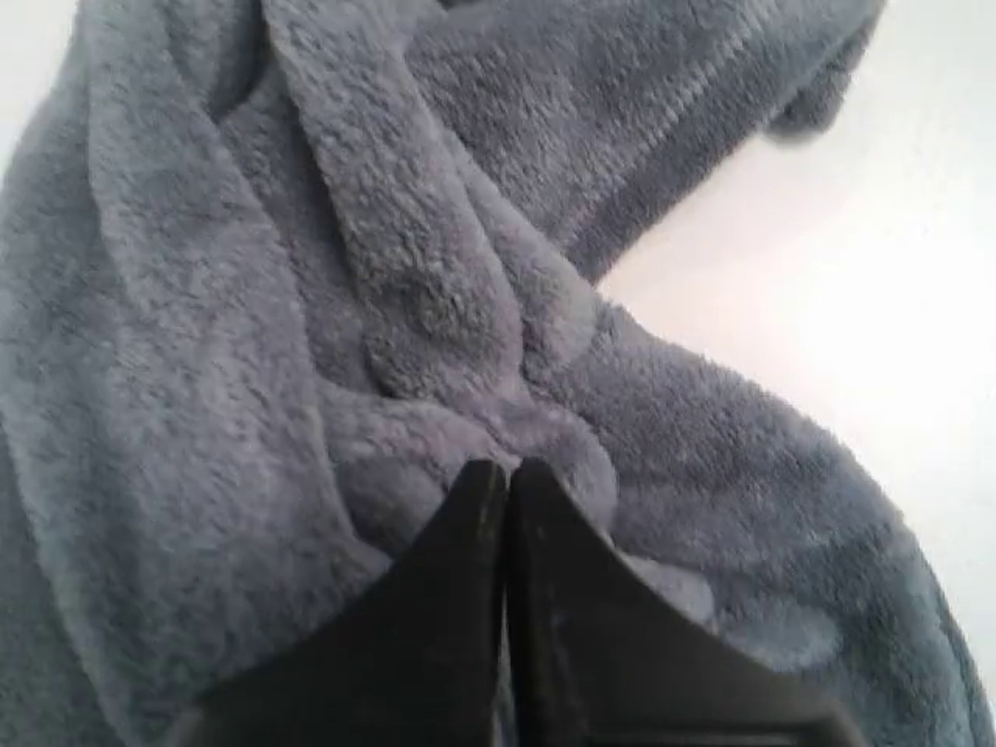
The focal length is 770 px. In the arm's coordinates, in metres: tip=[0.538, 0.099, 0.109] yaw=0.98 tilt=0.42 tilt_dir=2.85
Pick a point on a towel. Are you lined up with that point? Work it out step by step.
Towel: pixel (360, 265)
Spot straight below the gripper: (542, 471)
Gap right in the image ~ -0.041 m
Gap up in the image ~ 0.053 m
Image right, in the arm's axes = (cos(yaw), sin(yaw)) = (cos(0.98), sin(0.98)) = (0.557, 0.830)
Image up, in the arm's axes = (-sin(yaw), cos(yaw)) = (-0.830, 0.557)
Move = gap right * image right + gap up * image up = -0.041 * (0.557, 0.830) + 0.053 * (-0.830, 0.557) = (-0.067, -0.005) m
Target = tip + move = (0.538, 0.099) + (-0.067, -0.005) = (0.471, 0.094) m
Length of the move = sqrt((-0.067)**2 + (-0.005)**2) = 0.067 m
Lined up (within 0.02 m)? 0.067 >= 0.02, so no
